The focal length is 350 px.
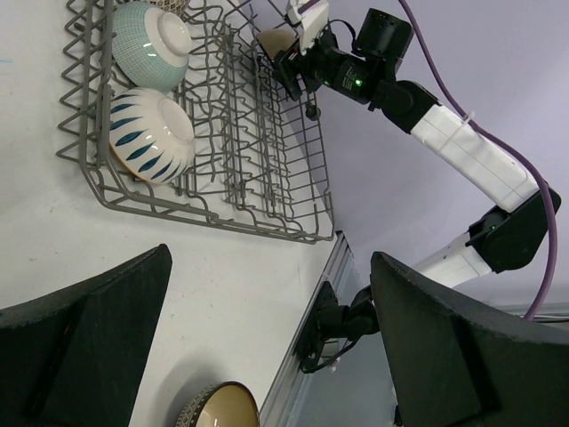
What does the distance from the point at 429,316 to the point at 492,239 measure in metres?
0.479

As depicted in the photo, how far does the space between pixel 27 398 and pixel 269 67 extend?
2.528ft

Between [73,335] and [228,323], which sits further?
[228,323]

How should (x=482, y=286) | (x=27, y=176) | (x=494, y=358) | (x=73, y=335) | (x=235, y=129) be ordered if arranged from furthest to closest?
(x=482, y=286)
(x=235, y=129)
(x=27, y=176)
(x=73, y=335)
(x=494, y=358)

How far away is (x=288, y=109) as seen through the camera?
29.44 inches

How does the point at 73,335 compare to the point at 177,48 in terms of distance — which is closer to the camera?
the point at 73,335

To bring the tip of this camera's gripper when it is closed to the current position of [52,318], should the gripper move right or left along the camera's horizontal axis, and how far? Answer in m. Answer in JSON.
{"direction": "left", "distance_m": 0.045}

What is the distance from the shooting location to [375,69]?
497mm

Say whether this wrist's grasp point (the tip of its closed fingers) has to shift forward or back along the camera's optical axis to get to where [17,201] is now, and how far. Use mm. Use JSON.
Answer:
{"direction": "forward", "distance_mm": 150}

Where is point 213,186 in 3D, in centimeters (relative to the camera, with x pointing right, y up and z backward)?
(-10.4, 4.4, -52.2)

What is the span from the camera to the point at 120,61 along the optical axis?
40.1 centimetres

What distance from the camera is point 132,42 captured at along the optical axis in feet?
1.288

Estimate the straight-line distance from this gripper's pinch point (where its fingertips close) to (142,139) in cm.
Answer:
26.4

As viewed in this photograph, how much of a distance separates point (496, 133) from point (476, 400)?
2.478 feet

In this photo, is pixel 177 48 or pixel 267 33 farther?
pixel 267 33

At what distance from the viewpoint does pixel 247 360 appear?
51.1cm

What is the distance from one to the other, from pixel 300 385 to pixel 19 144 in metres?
0.544

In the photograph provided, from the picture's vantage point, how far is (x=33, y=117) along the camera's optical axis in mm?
324

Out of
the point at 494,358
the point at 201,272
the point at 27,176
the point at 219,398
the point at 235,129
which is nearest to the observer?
the point at 494,358

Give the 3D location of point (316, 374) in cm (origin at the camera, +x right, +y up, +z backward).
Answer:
(6.5, -30.3, -66.4)

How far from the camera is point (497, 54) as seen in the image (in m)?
0.624

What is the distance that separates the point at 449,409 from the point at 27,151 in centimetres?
37.4

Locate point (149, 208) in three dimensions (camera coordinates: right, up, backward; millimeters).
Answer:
(-161, 9, -419)

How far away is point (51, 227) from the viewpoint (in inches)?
12.53

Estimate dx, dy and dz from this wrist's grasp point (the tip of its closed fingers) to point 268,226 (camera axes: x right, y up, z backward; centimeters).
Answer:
(-2.0, -0.1, -47.6)

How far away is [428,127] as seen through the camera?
1.595 ft

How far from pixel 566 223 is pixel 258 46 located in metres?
0.733
